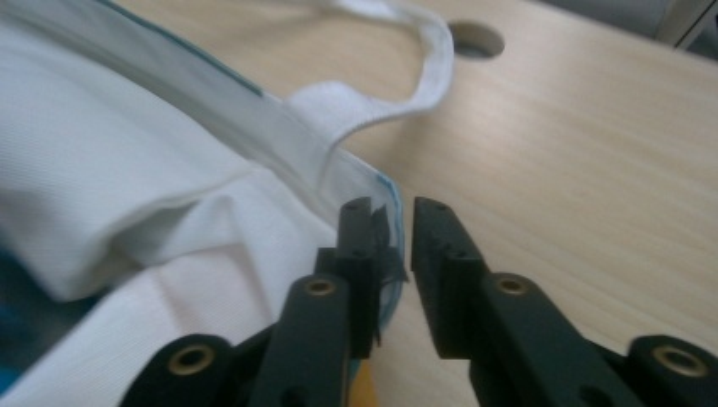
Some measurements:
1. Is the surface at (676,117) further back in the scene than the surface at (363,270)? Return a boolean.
True
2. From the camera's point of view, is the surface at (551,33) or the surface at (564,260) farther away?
The surface at (551,33)
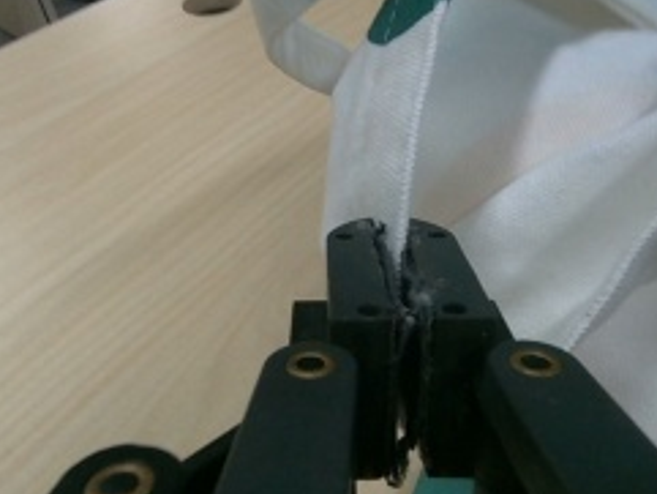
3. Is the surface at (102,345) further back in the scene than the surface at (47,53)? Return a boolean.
False
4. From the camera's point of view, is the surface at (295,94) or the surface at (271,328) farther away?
The surface at (295,94)
